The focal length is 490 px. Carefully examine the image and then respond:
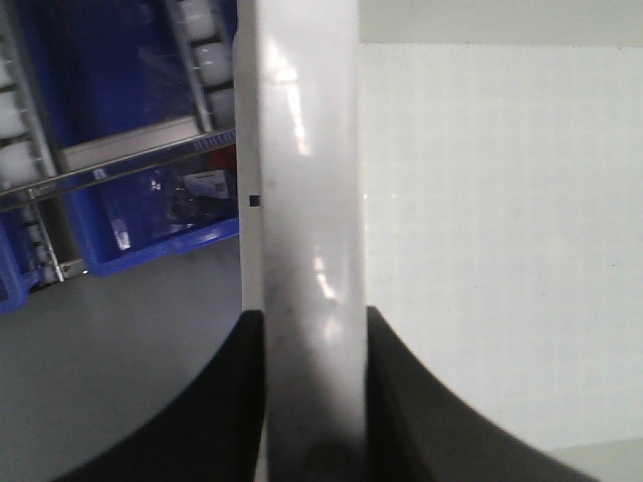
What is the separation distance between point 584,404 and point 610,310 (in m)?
0.060

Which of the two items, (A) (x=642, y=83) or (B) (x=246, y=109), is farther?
(A) (x=642, y=83)

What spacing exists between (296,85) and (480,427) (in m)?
0.063

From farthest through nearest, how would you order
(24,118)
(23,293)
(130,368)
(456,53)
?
(130,368) > (23,293) > (24,118) > (456,53)

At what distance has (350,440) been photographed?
90mm

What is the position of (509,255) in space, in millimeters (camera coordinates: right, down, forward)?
(121, 21, 302)

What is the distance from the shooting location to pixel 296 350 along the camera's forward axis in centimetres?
9.0

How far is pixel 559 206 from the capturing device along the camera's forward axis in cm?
30.6

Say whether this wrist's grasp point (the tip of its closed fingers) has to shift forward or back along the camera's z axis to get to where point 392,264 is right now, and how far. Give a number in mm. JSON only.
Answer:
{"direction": "forward", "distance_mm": 166}

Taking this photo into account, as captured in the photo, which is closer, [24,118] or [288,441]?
[288,441]

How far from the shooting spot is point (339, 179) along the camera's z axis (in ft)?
0.299

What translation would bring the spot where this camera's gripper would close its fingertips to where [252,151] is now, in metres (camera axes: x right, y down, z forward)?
(-0.023, -0.058, 0.077)

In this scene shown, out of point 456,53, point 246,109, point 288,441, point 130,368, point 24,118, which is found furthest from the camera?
point 130,368

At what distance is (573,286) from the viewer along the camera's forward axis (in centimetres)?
31.0

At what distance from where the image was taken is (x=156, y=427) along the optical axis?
7.3 cm

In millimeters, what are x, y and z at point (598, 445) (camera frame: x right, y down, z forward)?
(181, 141, 314)

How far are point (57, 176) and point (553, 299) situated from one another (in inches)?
13.96

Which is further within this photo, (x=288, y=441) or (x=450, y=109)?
(x=450, y=109)

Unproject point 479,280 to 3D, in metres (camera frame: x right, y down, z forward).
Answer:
(0.102, 0.036, 0.298)

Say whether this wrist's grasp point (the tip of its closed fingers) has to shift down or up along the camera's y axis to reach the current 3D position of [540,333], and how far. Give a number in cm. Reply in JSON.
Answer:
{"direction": "down", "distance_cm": 3.9}

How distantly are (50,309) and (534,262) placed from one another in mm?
932

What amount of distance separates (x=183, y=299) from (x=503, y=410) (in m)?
0.787

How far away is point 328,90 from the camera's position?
0.299ft

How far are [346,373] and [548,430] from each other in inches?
10.90

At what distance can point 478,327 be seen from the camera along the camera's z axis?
0.298 m

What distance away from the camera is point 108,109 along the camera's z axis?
879 millimetres

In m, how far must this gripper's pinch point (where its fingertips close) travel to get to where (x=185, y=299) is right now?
0.920
